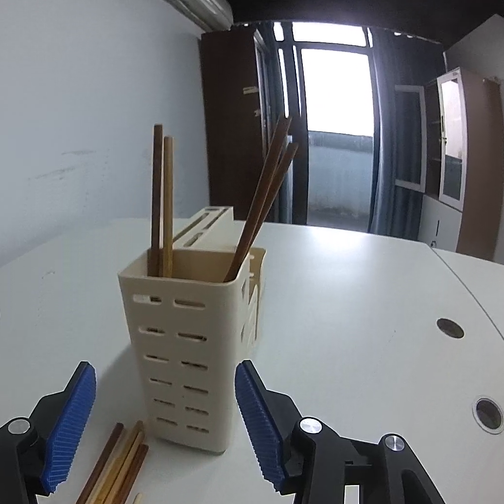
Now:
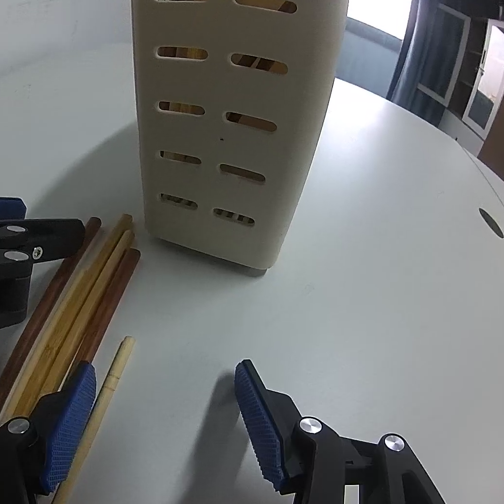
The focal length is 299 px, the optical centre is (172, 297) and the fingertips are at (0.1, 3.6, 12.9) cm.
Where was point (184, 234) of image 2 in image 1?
[172, 430]
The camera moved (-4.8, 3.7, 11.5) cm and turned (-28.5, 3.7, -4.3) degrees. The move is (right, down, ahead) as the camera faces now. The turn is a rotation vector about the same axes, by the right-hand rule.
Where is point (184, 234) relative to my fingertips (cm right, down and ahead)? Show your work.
Same point in image 1: (172, 430)
Lens distortion: too large to triangulate
Estimated depth ~ 14.6 cm
Right of the camera = (x - centre x) * depth / focal length = (184 - 172) * 14.6 / 299 = 0.6 cm
Down from the camera = (y - centre y) * depth / focal length = (234 - 297) * 14.6 / 299 = -3.1 cm
From the fingertips = (right, down, depth) - fingertips = (0.6, -3.1, 14.6) - (0.1, 3.6, 12.9) = (0.5, -6.7, 1.7) cm
Would the fingertips close on that exact spot? no
